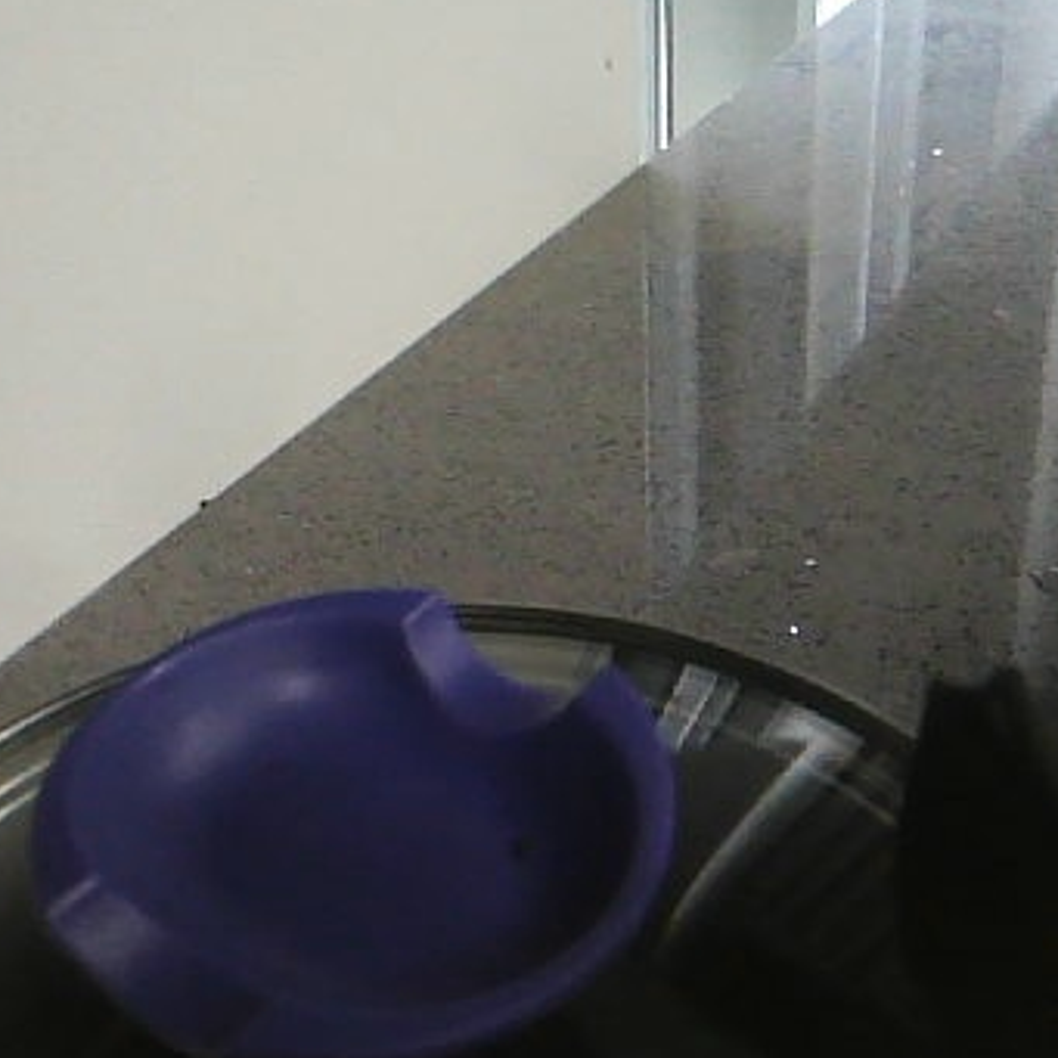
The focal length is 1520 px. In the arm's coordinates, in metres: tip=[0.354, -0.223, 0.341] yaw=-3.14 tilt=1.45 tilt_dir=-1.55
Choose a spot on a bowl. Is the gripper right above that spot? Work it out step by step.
Bowl: pixel (333, 851)
Spot straight below the gripper: (485, 1024)
Offset right in the image ≈ -0.014 m
Offset up in the image ≈ 0.022 m
Image right, in the arm's axes = (cos(yaw), sin(yaw)) = (cos(-3.14), sin(-3.14)) = (-1.000, -0.002)
Image up, in the arm's axes = (-sin(yaw), cos(yaw)) = (0.002, -1.000)
Move = offset right × image right + offset up × image up = -0.014 × (-1.000, -0.002) + 0.022 × (0.002, -1.000) = (0.014, -0.022) m
Goal = tip + move = (0.354, -0.223) + (0.014, -0.022) = (0.368, -0.245) m
Length of the move = √(0.014² + (-0.022)²) = 0.026 m
Lined up (within 0.02 m)? 0.026 ≥ 0.02, so no
